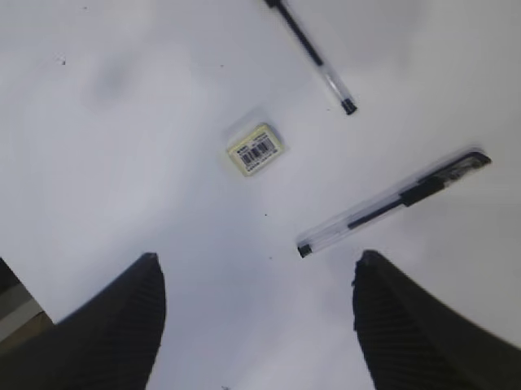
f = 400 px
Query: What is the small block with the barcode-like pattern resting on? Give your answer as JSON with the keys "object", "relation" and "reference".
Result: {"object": "small block with a barcode-like pattern", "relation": "on", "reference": "white surface"}
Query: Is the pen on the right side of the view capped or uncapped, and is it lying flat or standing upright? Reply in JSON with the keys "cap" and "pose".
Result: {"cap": "capped", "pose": "lying flat"}
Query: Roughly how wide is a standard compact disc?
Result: A standard compact disc is about 12 centimetres across.
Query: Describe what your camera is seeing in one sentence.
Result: Two dark gripper fingers reach in over a white surface, on which lie two clear pens with black parts and a small pale block with a barcode-like pattern on it.
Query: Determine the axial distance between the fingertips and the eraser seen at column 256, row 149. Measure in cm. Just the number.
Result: 14.1
